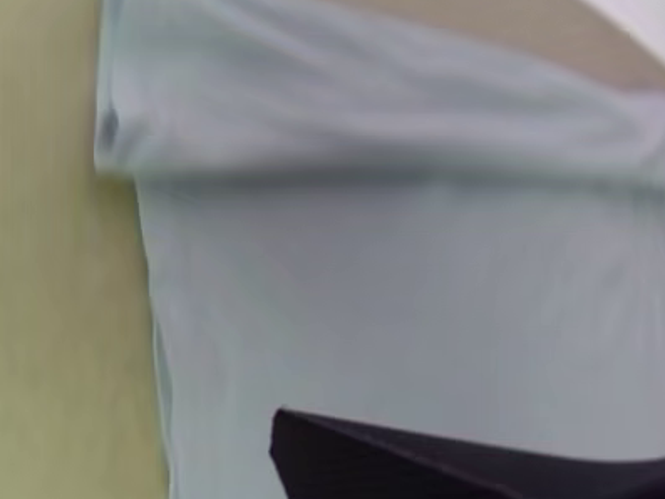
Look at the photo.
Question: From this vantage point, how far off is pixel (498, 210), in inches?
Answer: approx. 15.3 inches

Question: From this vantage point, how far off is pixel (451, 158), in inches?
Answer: approx. 14.9 inches

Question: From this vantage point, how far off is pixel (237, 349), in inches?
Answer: approx. 10.0 inches

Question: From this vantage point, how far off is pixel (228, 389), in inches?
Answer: approx. 9.7 inches

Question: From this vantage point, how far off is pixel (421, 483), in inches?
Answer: approx. 2.8 inches

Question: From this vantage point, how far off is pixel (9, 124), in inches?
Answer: approx. 8.9 inches

